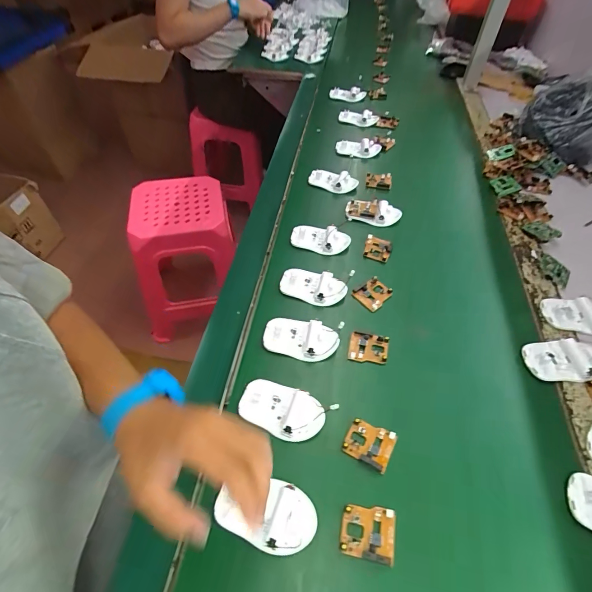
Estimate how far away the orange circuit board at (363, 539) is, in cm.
33.6
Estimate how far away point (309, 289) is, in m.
0.512
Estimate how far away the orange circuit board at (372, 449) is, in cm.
38.7
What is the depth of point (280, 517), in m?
0.332
